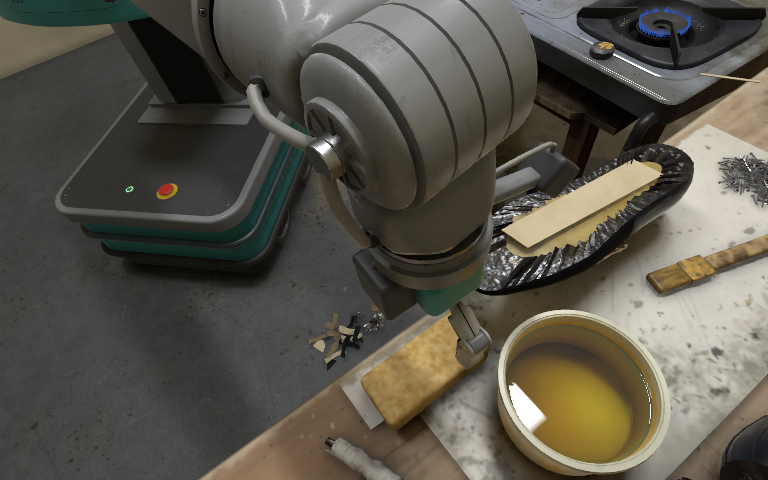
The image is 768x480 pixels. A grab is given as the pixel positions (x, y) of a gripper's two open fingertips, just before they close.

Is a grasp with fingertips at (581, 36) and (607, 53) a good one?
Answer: No

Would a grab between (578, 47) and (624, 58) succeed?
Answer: Yes

